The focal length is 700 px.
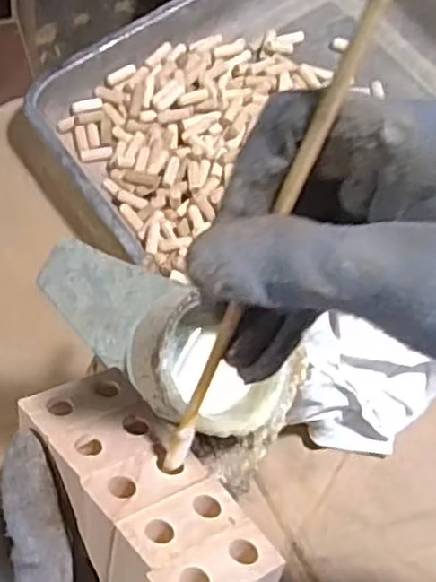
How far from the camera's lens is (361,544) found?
1.713 ft

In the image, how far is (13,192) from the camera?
2.124 feet

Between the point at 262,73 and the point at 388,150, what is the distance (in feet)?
1.74

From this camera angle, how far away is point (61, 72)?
2.153ft

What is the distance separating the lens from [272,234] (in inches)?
7.25

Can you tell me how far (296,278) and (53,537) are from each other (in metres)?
0.13

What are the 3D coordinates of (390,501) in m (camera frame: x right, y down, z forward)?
(0.132, 0.164, 0.538)

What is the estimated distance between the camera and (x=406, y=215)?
0.19 m

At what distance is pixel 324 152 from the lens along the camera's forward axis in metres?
0.19

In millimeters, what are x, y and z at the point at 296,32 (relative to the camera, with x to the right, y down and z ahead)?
(74, -248, 713)

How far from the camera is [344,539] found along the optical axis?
0.52 m

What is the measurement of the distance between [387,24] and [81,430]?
60.9 centimetres

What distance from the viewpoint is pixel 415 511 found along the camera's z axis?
537 mm

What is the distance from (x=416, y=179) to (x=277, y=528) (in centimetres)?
39.3

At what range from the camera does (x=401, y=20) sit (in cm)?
71.8

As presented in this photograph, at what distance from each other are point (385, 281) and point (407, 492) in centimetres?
41.0

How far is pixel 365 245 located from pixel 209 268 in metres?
0.04

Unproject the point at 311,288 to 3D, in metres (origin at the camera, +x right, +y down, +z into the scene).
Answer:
(0.024, 0.000, 0.184)
